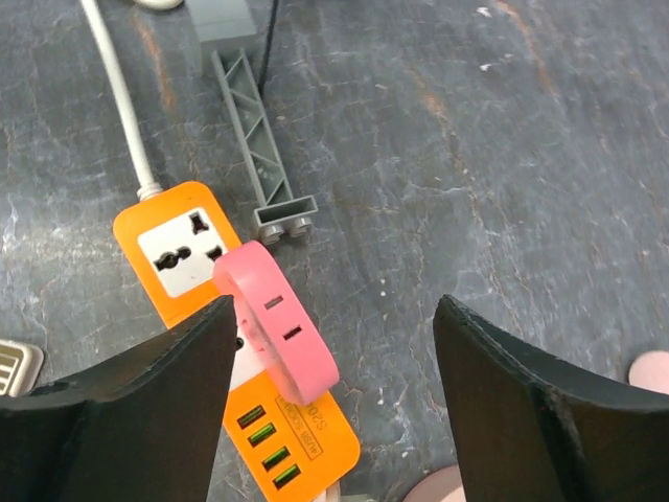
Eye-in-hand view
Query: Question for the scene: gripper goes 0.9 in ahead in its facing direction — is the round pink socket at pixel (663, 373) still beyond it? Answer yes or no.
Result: Yes
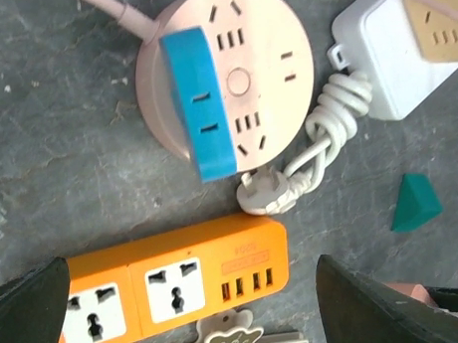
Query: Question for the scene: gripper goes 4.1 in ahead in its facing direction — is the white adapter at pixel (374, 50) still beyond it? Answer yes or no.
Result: Yes
